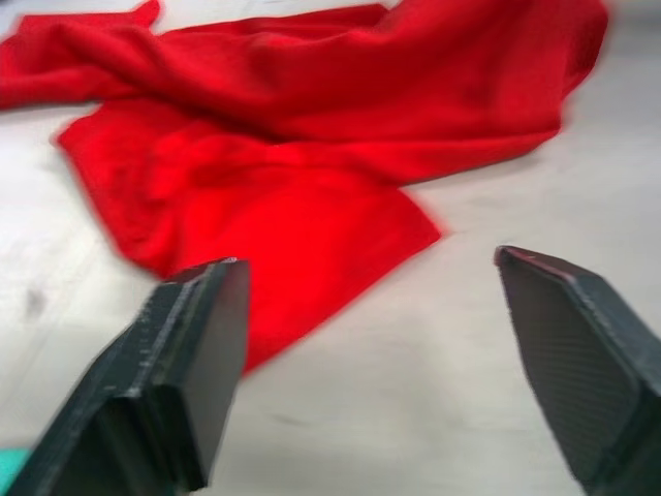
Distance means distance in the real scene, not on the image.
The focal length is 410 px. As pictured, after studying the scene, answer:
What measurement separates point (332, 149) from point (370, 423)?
5.01 inches

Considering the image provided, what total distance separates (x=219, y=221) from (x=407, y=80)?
0.11 m

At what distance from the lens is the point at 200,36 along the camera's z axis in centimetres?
26.1

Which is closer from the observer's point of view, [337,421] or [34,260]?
[337,421]

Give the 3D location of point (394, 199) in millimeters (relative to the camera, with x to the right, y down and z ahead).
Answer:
(29, -21, 184)

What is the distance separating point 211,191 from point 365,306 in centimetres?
9.8

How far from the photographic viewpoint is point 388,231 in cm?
16.9

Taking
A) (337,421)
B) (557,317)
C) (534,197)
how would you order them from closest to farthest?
(557,317)
(337,421)
(534,197)

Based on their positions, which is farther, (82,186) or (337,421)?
(82,186)

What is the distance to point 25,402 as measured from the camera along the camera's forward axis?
157 mm

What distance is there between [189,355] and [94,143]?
22.9 cm

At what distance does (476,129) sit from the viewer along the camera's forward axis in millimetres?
193

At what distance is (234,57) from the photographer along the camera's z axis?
23.1cm

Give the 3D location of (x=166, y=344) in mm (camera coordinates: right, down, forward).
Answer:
(-25, 15, 61)

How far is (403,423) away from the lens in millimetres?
125

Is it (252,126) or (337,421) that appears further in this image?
(252,126)

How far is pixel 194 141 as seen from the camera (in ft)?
0.72

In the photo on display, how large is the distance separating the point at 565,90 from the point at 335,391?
0.19 m

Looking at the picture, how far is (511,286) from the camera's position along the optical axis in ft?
0.30

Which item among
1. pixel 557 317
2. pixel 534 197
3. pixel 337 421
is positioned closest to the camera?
pixel 557 317

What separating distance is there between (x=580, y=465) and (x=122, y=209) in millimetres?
211

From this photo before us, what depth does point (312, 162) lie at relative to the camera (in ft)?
0.66

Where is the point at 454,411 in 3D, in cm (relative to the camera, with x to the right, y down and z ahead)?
(3.7, 5.0, 12.2)
